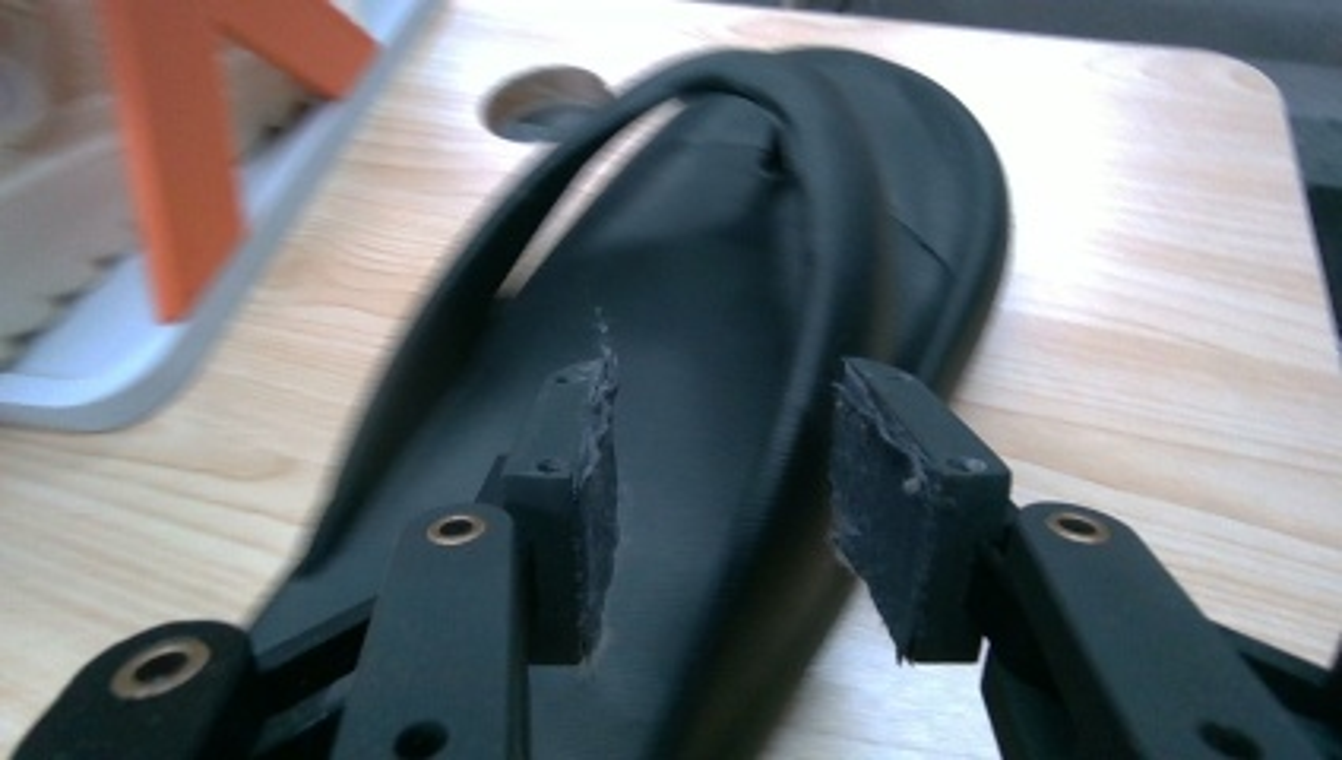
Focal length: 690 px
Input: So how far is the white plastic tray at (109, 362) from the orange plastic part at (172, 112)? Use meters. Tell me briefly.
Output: About 0.071 metres apart.
